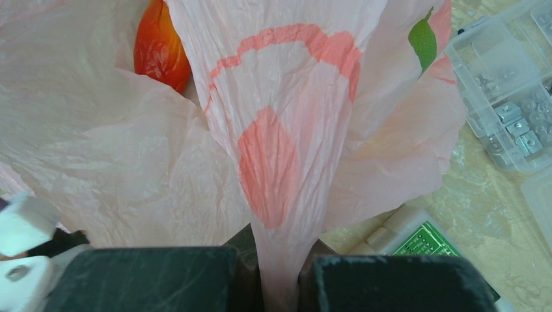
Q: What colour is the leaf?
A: The leaf is green.
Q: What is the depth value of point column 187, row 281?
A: approximately 3.1 cm
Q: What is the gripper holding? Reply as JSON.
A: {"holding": "plastic bag"}
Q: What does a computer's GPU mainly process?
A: Graphics and parallel computations
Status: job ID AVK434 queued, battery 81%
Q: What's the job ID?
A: AVK434
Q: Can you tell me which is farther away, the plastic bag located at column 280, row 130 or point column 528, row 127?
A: point column 528, row 127
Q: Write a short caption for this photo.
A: A gripper pinches a thin bag above a cluttered tabletop.
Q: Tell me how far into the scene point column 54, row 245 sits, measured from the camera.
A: approximately 10.5 cm
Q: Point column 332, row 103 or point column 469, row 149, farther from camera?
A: point column 469, row 149
